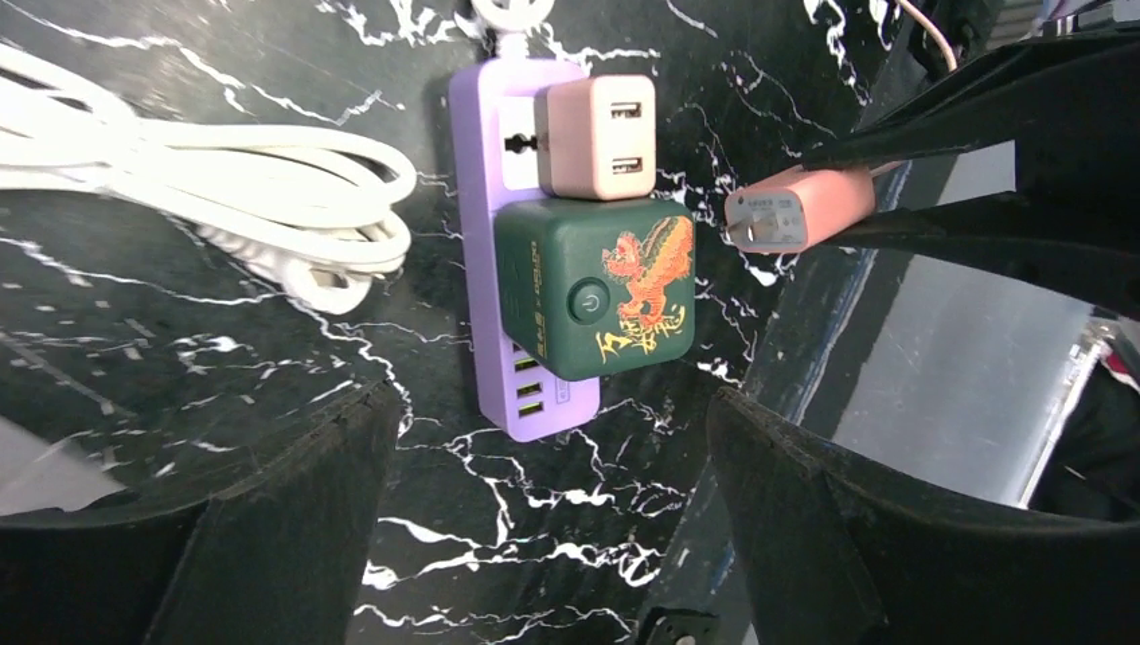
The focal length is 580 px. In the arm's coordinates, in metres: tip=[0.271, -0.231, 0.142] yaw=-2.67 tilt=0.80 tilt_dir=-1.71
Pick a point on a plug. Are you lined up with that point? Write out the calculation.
Plug: pixel (596, 113)
Going straight down, the gripper lands at: (410, 309)
Error right in the picture ~ 0.043 m
Error up in the picture ~ 0.076 m
Picture right, in the arm's axes = (cos(yaw), sin(yaw)) = (cos(-2.67), sin(-2.67)) = (-0.891, -0.454)
Picture up, in the arm's axes = (-sin(yaw), cos(yaw)) = (0.454, -0.891)
Move = error right * picture right + error up * picture up = 0.043 * (-0.891, -0.454) + 0.076 * (0.454, -0.891) = (-0.004, -0.087) m
Target = tip + move = (0.271, -0.231) + (-0.004, -0.087) = (0.267, -0.318) m
Distance to move = sqrt((-0.004)**2 + (-0.087)**2) = 0.087 m
Lined up (within 0.02 m)? 0.087 >= 0.02, so no
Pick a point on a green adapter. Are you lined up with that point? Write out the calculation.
Green adapter: pixel (592, 255)
Going straight down, the gripper lands at: (410, 309)
Error right in the picture ~ 0.033 m
Error up in the picture ~ 0.031 m
Picture right, in the arm's axes = (cos(yaw), sin(yaw)) = (cos(-2.67), sin(-2.67)) = (-0.891, -0.454)
Picture up, in the arm's axes = (-sin(yaw), cos(yaw)) = (0.454, -0.891)
Move = error right * picture right + error up * picture up = 0.033 * (-0.891, -0.454) + 0.031 * (0.454, -0.891) = (-0.015, -0.043) m
Target = tip + move = (0.271, -0.231) + (-0.015, -0.043) = (0.256, -0.274) m
Distance to move = sqrt((-0.015)**2 + (-0.043)**2) = 0.046 m
Lined up (within 0.02 m)? 0.046 >= 0.02, so no
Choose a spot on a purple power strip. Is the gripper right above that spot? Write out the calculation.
Purple power strip: pixel (535, 406)
Going straight down, the gripper lands at: (410, 309)
Error right in the picture ~ 0.046 m
Error up in the picture ~ -0.044 m
Picture right, in the arm's axes = (cos(yaw), sin(yaw)) = (cos(-2.67), sin(-2.67)) = (-0.891, -0.454)
Picture up, in the arm's axes = (-sin(yaw), cos(yaw)) = (0.454, -0.891)
Move = error right * picture right + error up * picture up = 0.046 * (-0.891, -0.454) + (-0.044) * (0.454, -0.891) = (-0.061, 0.018) m
Target = tip + move = (0.271, -0.231) + (-0.061, 0.018) = (0.210, -0.213) m
Distance to move = sqrt((-0.061)**2 + 0.018**2) = 0.064 m
Lined up (within 0.02 m)? 0.064 >= 0.02, so no
